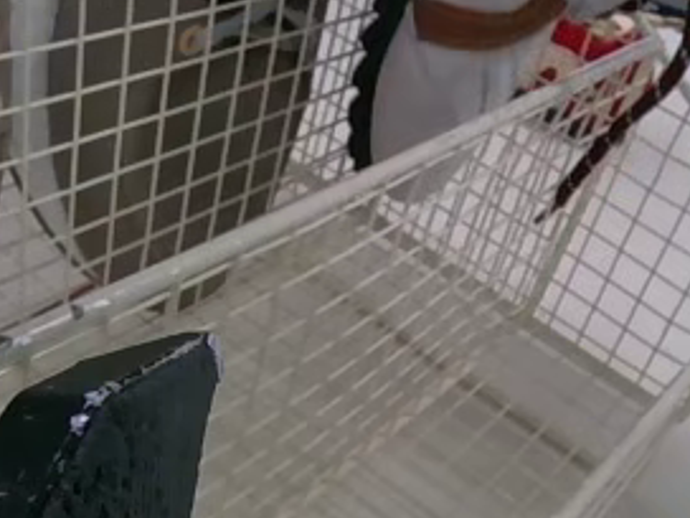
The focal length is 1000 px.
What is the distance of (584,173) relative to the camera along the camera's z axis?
1.098 feet

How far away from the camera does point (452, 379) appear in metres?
0.37

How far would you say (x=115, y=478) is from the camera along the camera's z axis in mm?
76

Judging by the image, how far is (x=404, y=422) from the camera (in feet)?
1.15

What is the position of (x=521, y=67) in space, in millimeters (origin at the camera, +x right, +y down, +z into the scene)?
(50, -54, 279)

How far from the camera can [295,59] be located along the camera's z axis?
1.008 ft

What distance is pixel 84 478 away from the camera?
0.07 meters

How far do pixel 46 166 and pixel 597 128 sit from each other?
0.16 metres

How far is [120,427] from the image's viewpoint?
77 mm

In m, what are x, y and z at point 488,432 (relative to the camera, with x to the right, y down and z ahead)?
(0.052, 0.062, 0.357)

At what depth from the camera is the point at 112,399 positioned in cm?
7.7

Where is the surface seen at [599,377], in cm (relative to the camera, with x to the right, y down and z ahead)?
(10.0, 4.6, 38.2)

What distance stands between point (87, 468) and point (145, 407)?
0.038 ft

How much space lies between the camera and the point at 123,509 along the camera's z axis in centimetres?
7.7
